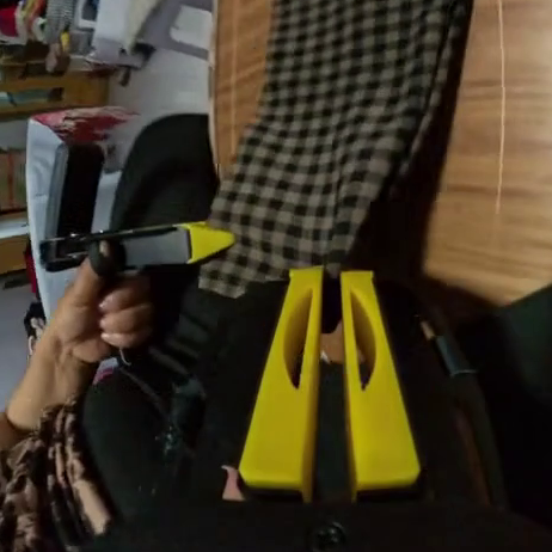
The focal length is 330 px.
Of the surface at (x=385, y=511) and the surface at (x=146, y=14), nearest the camera position is the surface at (x=385, y=511).
Of the surface at (x=158, y=94) and the surface at (x=163, y=14), nearest the camera position is the surface at (x=163, y=14).
Of the surface at (x=284, y=520) and the surface at (x=57, y=287), nearest the camera position is the surface at (x=284, y=520).
The camera depth at the surface at (x=163, y=86) is 230.5 cm.
